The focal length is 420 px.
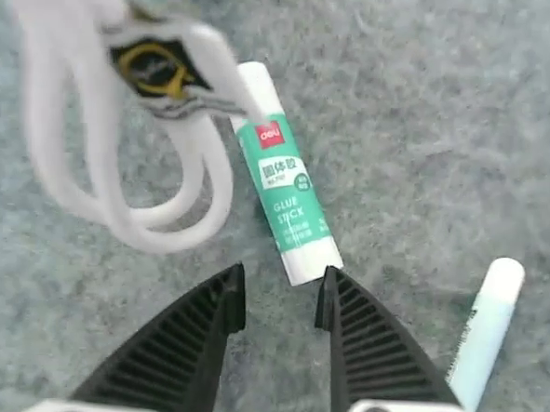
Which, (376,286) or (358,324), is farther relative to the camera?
(376,286)

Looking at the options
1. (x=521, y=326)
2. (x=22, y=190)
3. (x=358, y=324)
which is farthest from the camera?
(x=22, y=190)

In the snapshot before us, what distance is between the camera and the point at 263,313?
0.497 feet

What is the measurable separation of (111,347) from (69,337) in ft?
0.053

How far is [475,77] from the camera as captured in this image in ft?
0.519

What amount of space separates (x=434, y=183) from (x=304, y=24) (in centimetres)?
8.0

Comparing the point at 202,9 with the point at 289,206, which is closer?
the point at 289,206

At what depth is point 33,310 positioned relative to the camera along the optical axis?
0.158 metres

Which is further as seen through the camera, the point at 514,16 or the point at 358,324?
the point at 514,16

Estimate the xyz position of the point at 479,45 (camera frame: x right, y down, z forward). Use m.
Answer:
(0.078, -0.061, 0.160)

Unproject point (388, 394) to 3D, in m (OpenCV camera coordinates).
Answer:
(0.022, 0.037, 0.082)

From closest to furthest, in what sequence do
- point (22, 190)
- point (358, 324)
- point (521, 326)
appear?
point (358, 324), point (521, 326), point (22, 190)

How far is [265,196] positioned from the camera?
0.151 meters

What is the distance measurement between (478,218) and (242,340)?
0.096m

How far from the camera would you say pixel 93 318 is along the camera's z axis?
0.156 metres

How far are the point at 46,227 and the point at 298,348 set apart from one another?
0.347 feet

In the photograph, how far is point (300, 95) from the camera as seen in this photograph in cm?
16.3

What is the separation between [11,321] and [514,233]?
0.613 ft

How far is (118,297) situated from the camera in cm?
15.7

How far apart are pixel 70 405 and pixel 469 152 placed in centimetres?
14.5

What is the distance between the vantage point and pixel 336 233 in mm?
154

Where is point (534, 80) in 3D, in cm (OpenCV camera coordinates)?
(9.7, -4.7, 15.6)

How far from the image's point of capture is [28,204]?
165mm
